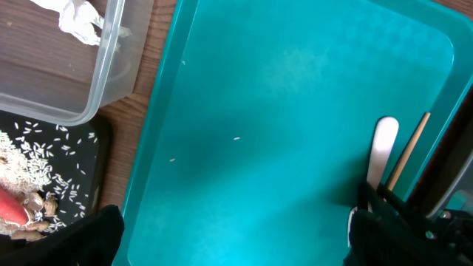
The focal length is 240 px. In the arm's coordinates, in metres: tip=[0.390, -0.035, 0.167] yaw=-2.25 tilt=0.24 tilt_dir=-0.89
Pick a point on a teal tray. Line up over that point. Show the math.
Teal tray: pixel (284, 74)
Where the gripper would land: (228, 130)
Offset right in the image ≈ 0.058 m
Offset up in the image ≈ 0.060 m
Image right, in the arm's axes = (cos(yaw), sin(yaw)) = (cos(-2.25), sin(-2.25)) = (-0.628, -0.778)
Image up, in the arm's axes = (-sin(yaw), cos(yaw)) = (0.778, -0.628)
Move = offset right · image right + offset up · image up = 0.058 · (-0.628, -0.778) + 0.060 · (0.778, -0.628) = (0.010, -0.083) m
Goal = tip + move = (0.390, -0.035) + (0.010, -0.083) = (0.400, -0.118) m
Length of the move = √(0.010² + (-0.083)²) = 0.084 m
Lined up before moving (within 0.02 m)? 0.084 ≥ 0.02, so no
